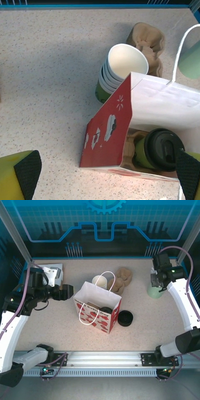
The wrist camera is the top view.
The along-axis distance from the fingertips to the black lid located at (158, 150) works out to 0.171 m.
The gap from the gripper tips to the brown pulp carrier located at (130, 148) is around 0.312 m.
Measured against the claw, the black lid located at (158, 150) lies right.
